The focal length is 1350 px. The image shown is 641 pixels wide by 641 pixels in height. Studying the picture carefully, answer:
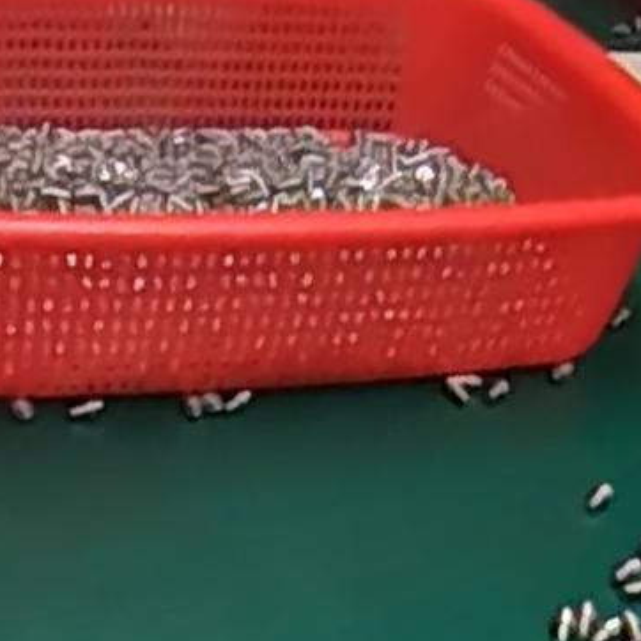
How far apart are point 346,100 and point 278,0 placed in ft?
0.18

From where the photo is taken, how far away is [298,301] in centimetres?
38.9

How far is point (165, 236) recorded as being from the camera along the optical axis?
0.35 metres

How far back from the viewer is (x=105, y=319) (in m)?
0.37

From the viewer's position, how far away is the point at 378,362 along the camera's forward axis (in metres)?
0.42

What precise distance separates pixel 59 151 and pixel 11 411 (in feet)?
0.56

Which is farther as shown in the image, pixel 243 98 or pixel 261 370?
pixel 243 98

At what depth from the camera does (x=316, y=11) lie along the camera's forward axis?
1.782 ft

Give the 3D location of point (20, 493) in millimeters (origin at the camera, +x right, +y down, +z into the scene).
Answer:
(-88, 51, 388)

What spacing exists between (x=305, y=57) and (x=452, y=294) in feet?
0.59

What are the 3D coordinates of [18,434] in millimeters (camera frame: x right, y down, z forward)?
(-88, 33, 388)

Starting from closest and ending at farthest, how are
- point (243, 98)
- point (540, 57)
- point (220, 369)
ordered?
1. point (220, 369)
2. point (540, 57)
3. point (243, 98)

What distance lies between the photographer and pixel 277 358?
40.2cm

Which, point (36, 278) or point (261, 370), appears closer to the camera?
point (36, 278)

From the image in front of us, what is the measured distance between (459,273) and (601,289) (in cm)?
6.0

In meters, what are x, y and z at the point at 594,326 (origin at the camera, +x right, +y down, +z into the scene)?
(0.088, 0.002, 0.449)

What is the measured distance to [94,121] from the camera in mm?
540

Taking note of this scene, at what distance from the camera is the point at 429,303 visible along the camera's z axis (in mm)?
407

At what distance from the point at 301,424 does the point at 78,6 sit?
7.82 inches

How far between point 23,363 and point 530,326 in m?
0.16

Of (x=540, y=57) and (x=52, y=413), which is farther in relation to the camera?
(x=540, y=57)

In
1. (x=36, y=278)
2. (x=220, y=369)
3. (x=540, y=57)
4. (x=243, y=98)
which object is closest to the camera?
(x=36, y=278)

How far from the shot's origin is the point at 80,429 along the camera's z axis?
1.281 ft
